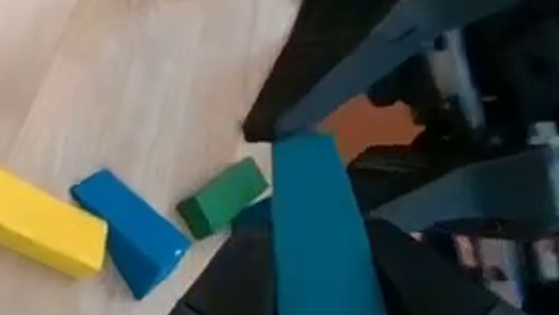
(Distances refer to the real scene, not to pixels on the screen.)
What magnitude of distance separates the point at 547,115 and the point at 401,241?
11.9 centimetres

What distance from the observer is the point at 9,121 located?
0.298 m

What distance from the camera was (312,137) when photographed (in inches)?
5.44

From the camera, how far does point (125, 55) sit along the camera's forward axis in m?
0.388

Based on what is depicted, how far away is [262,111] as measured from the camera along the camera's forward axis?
0.146m

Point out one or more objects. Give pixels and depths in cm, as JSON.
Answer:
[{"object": "blue bar", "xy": [322, 259], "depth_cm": 9.1}]

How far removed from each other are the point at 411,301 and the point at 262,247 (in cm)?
2.4

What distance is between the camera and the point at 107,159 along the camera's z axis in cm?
34.0

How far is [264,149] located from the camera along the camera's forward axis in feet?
1.542

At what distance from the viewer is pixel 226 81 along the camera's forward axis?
0.469 m

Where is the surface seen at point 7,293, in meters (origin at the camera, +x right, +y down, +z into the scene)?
(-0.112, 0.056, 0.261)

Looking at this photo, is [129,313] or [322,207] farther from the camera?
[129,313]

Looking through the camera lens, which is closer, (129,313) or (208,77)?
(129,313)

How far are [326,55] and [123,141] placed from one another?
0.740ft

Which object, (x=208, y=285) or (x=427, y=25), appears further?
(x=427, y=25)

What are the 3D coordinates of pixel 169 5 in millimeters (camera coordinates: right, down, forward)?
(-78, -108, 452)

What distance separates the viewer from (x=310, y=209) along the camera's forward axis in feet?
0.347

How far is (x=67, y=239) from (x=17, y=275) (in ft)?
0.082
